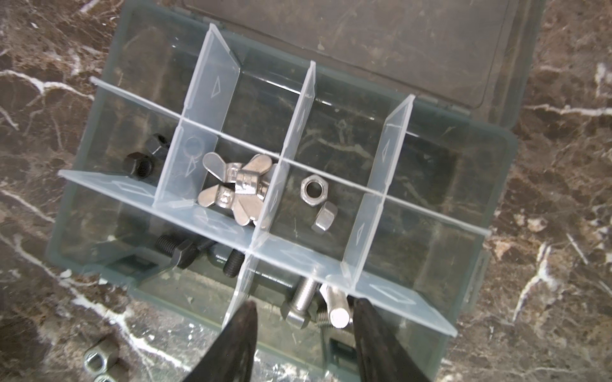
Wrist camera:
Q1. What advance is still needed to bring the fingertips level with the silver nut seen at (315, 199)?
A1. The remaining forward travel before the fingers are even with the silver nut seen at (315, 199) is 102 millimeters.

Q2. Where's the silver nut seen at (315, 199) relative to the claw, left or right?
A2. Relative to my fingers, the silver nut seen at (315, 199) is on my right.

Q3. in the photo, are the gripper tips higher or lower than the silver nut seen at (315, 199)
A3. In the photo, the gripper tips appear lower than the silver nut seen at (315, 199).

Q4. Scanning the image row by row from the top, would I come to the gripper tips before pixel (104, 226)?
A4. No.

